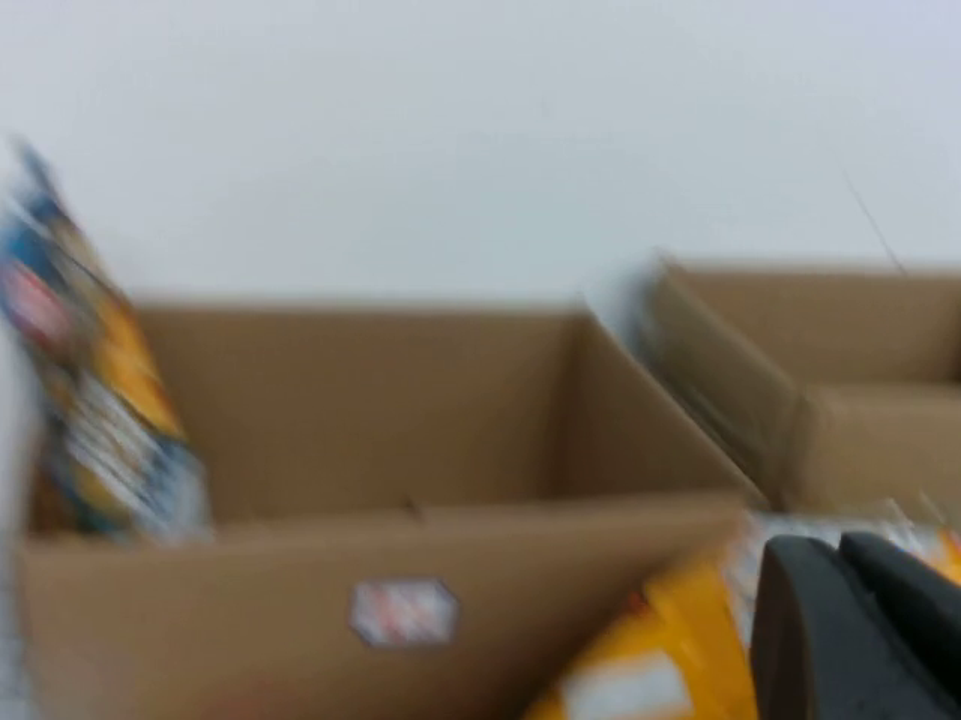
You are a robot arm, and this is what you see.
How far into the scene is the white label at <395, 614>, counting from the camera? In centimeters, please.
About 35.3 cm.
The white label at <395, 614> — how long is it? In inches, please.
About 1.6 in.
